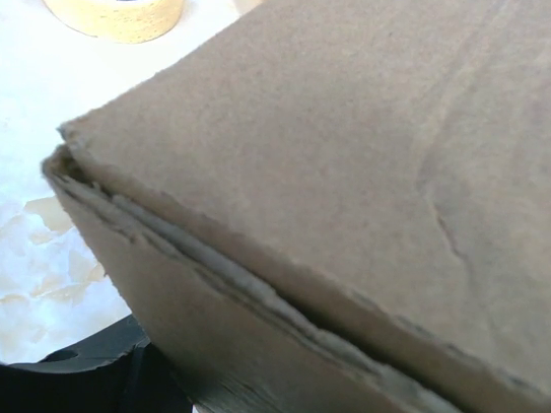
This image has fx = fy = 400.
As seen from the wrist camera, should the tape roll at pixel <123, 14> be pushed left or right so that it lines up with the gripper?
Right
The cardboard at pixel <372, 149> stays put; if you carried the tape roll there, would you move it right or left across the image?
Right
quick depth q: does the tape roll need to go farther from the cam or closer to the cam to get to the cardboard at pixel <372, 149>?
Closer
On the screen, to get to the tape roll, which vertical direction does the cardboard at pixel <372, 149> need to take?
Up
